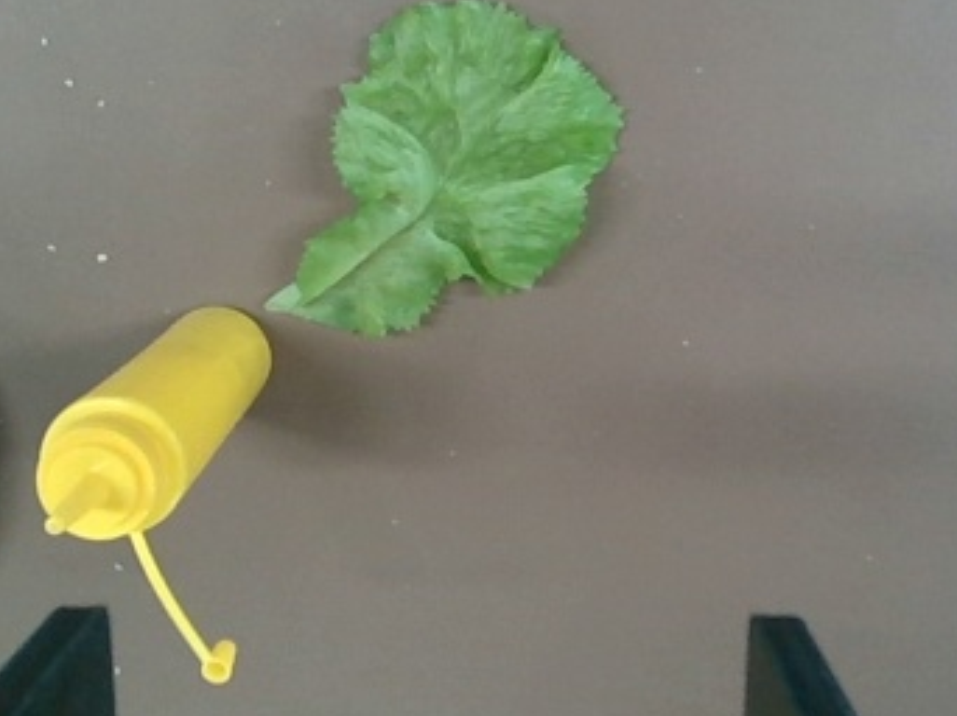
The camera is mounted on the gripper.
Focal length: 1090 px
[request] Down or up in the picture: which way must the yellow squeeze bottle go to end up at the green lettuce leaf?
[reply] Up.
[request] Toward which side of the frame must the yellow squeeze bottle be moved to get to the green lettuce leaf? Say left or right.
[reply] Right.
